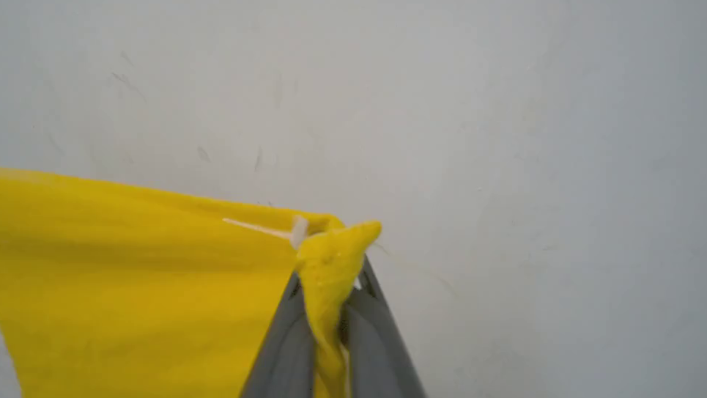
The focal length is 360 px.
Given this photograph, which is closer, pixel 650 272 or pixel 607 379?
pixel 650 272

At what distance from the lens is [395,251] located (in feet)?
1.306

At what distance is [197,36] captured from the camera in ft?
1.042

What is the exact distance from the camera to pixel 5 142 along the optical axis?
40.6 centimetres

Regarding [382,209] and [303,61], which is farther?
[382,209]

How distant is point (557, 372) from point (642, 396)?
11.1 cm

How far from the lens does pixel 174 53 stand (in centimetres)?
32.8

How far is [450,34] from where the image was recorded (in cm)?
29.1

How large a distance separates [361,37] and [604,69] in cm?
19.4

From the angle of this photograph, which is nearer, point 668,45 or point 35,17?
point 668,45

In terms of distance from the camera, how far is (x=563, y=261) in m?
0.375

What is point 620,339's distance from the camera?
0.413m

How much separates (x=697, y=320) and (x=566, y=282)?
0.148m

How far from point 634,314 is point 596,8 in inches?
12.48

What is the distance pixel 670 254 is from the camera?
35.5 cm

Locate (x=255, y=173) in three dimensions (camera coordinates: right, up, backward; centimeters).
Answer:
(-10.4, 2.7, -37.6)

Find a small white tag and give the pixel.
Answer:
(298,230)

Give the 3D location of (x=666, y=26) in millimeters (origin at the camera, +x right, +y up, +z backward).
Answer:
(231, 128, -267)
